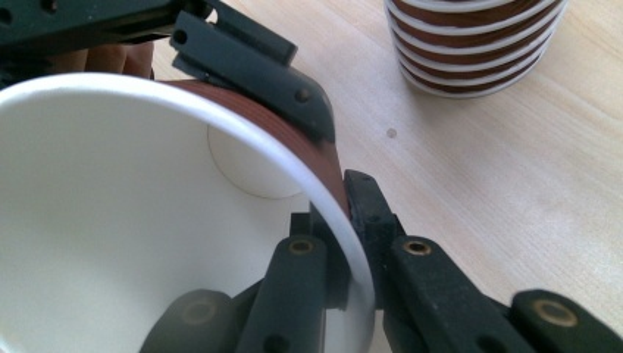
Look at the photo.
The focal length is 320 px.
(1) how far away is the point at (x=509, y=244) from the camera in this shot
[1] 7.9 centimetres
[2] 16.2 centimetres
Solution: 2
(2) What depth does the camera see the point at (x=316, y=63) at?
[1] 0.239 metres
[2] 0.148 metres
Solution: 1
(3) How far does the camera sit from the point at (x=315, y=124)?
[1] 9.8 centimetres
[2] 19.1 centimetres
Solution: 1
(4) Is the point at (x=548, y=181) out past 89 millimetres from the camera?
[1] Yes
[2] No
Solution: 1
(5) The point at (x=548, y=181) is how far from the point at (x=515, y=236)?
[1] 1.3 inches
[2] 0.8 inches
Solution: 1
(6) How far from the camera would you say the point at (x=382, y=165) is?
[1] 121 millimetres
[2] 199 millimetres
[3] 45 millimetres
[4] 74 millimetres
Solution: 2
